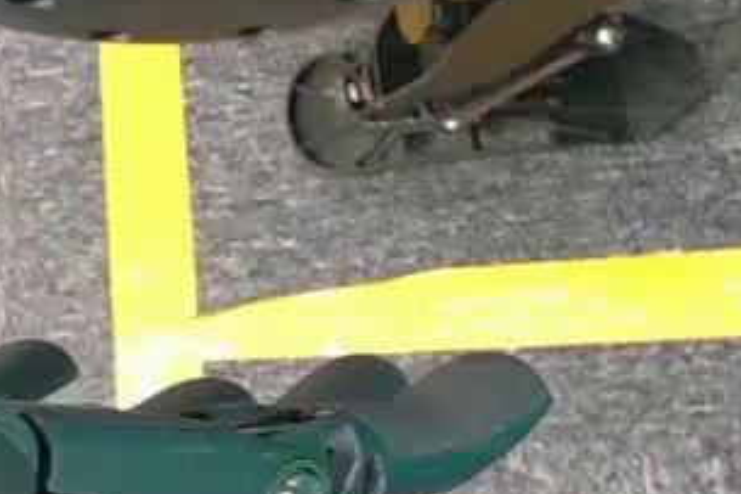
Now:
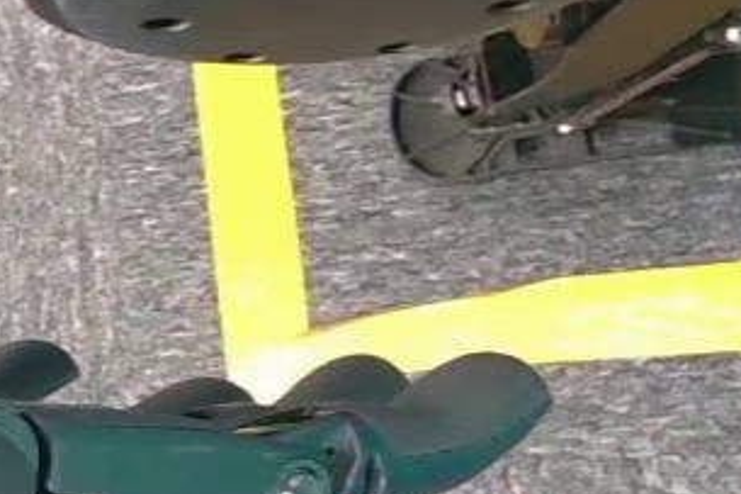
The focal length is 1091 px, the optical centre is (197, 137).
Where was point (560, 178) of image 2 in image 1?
[446, 173]
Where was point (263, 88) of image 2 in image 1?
[167, 77]
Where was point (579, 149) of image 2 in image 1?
[465, 145]
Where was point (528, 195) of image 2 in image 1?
[415, 189]
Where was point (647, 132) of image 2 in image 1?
[531, 130]
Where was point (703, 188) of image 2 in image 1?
[580, 186]
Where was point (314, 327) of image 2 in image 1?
[202, 311]
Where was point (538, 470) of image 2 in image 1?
hidden
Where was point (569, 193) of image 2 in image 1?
[454, 187]
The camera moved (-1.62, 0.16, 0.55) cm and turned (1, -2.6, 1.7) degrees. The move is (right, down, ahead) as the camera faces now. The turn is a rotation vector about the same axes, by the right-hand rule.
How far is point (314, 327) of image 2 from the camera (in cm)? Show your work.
In image 1: (202, 311)
Lens distortion: small
Corrected for the turn = (202, 311) rotated by (-1, 2.6, -1.7) degrees = (257, 330)
Shift in x = 257 − 314 = -57 px
Pixels from centre = 257 − 197 = 60 px
Depth = (focal length × move right − pixels from centre × move ahead) ÷ shift = (1091 × (-1.62) − 60 × 0.55) ÷ (-57) = (-1767.42 − 33) ÷ (-57) = -1800.42 ÷ (-57) = 31.6 cm
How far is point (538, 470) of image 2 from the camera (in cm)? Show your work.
In image 1: hidden, so can't triangulate
Depth ≈ 28.4 cm
